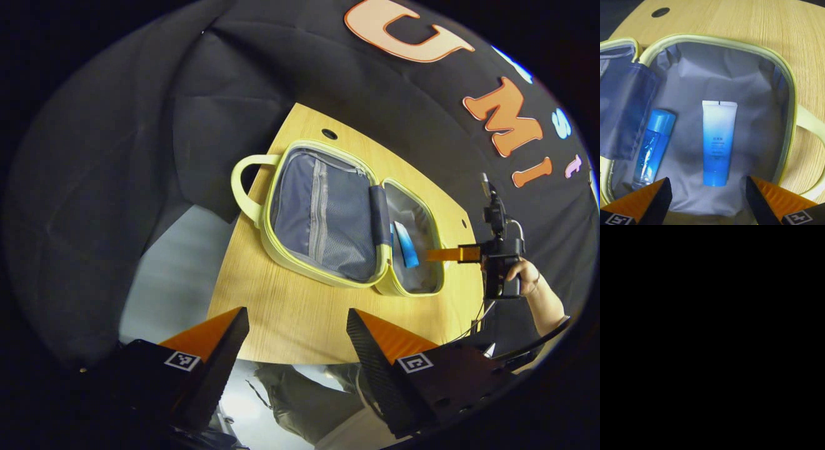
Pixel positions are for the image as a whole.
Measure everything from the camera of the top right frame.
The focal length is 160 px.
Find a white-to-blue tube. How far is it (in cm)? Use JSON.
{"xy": [717, 141], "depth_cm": 20.0}
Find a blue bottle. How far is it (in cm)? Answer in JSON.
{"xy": [653, 146], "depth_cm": 21.4}
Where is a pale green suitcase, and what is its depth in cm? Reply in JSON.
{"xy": [794, 94], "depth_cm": 15.3}
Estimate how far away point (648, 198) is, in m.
0.104
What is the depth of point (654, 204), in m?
0.097
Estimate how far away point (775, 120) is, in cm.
19.2
